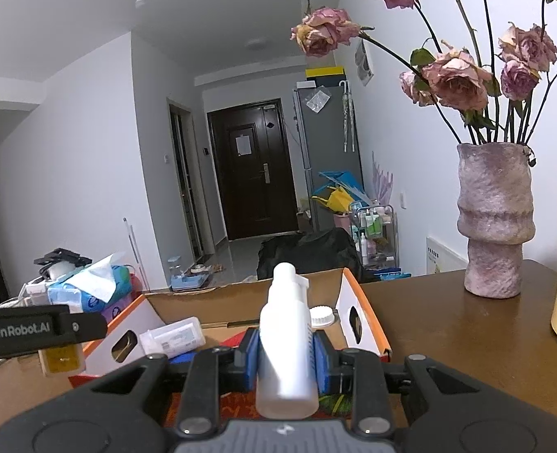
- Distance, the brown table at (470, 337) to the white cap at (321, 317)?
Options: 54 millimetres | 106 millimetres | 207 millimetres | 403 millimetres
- 207 millimetres
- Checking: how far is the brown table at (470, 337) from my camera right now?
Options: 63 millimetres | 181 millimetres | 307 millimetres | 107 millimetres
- 307 millimetres
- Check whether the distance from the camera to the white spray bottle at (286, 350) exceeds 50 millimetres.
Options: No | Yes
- Yes
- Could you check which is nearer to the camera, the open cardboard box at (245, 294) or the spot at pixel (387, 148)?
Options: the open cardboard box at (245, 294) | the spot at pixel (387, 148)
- the open cardboard box at (245, 294)
